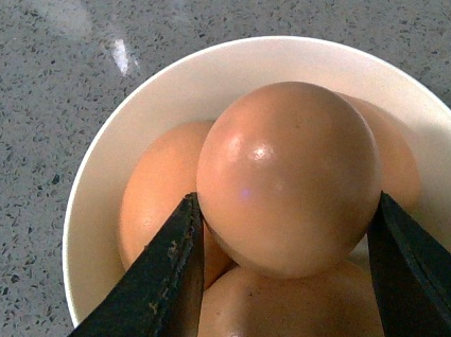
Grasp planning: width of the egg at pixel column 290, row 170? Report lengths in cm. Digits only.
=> 3.9
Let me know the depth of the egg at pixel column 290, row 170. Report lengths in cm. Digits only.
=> 8.2
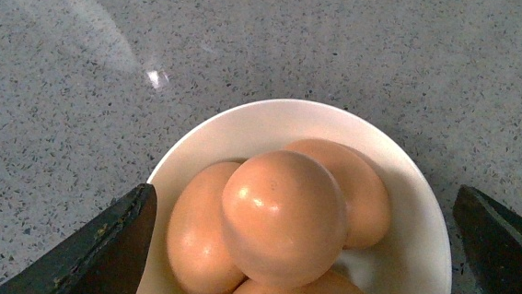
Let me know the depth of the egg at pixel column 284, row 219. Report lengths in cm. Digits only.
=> 10.3
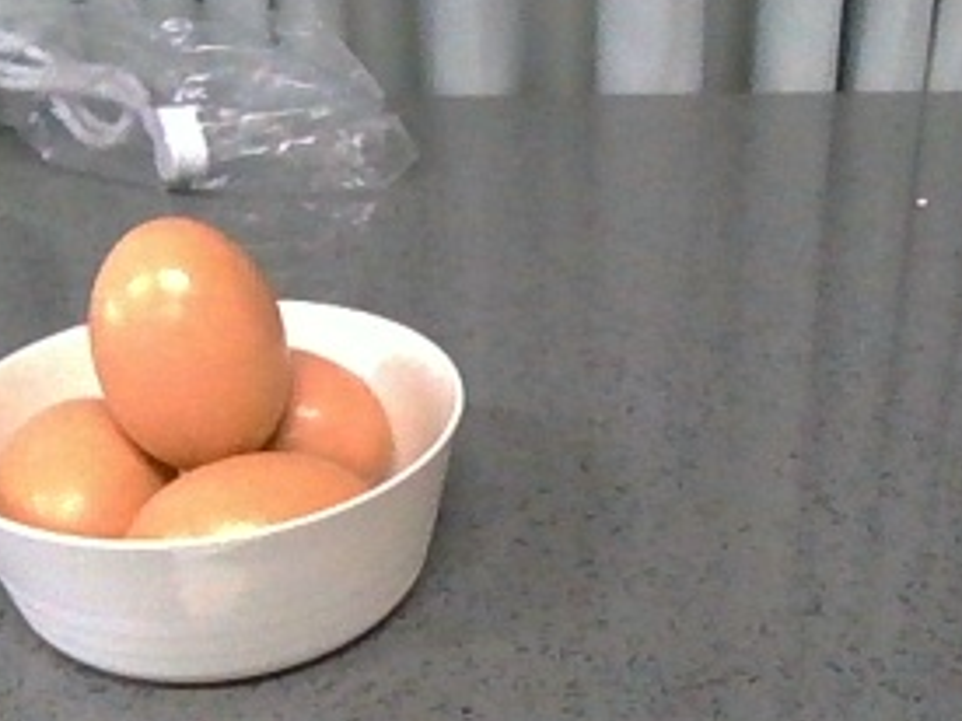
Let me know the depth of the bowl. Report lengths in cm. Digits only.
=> 28.8
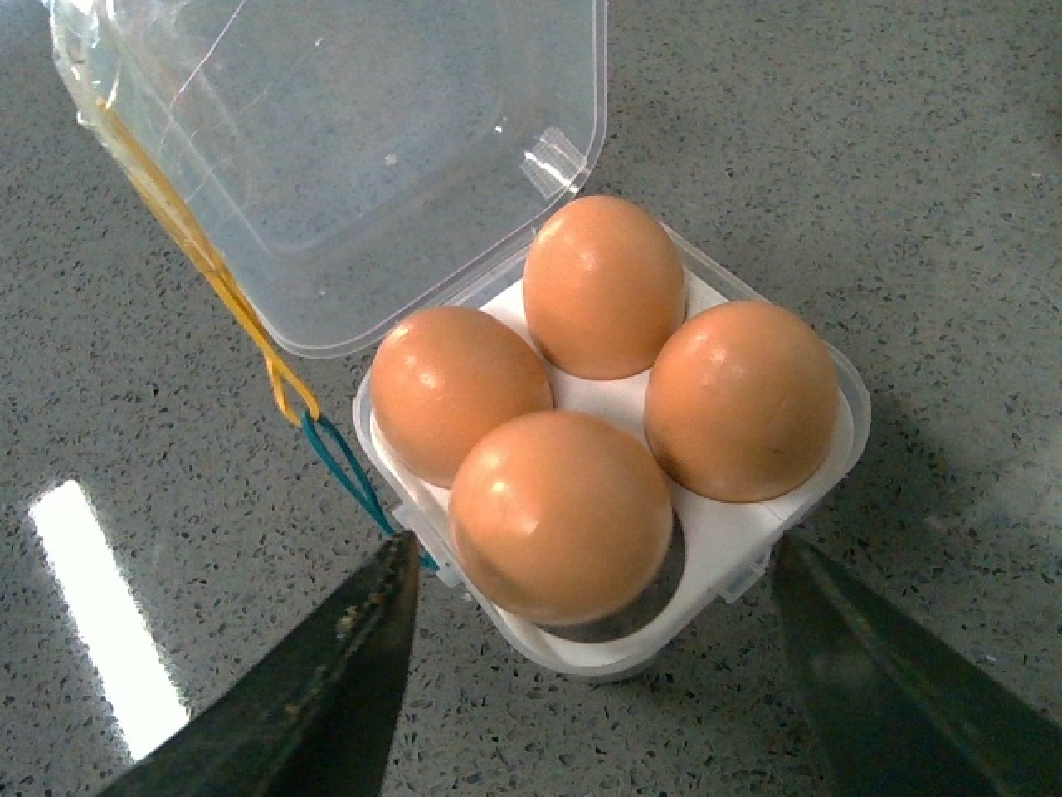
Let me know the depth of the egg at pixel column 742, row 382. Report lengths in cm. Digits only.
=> 13.3
